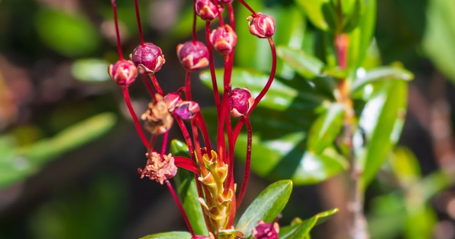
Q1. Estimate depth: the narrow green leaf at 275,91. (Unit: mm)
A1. 159 millimetres

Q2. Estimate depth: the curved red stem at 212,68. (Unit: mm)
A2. 124 millimetres

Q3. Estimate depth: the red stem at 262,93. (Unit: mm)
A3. 127 millimetres

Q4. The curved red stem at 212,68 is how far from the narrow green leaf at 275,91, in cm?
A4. 3.6 centimetres

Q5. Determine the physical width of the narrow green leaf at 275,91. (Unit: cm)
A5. 0.6 centimetres

